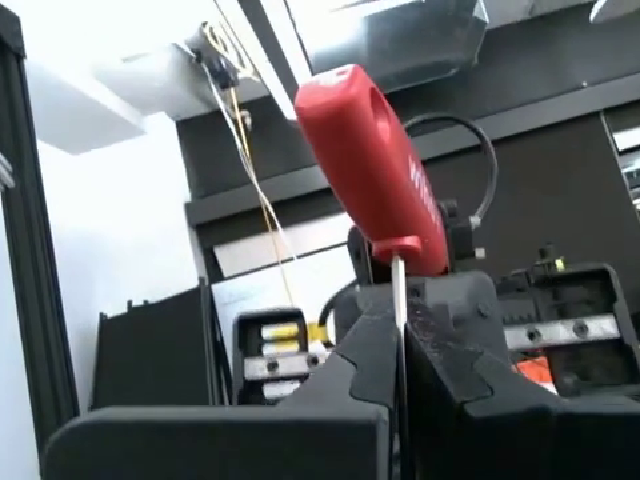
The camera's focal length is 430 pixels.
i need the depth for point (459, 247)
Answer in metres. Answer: Roughly 0.224 m from the viewpoint.
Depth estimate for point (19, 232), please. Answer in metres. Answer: Approximately 0.509 m.
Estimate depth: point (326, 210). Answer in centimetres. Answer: Maybe 330.6 cm.
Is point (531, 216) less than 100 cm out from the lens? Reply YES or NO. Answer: NO
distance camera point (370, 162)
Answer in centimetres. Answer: Somewhere near 9.3 cm.
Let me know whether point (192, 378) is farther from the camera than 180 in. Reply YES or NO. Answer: NO
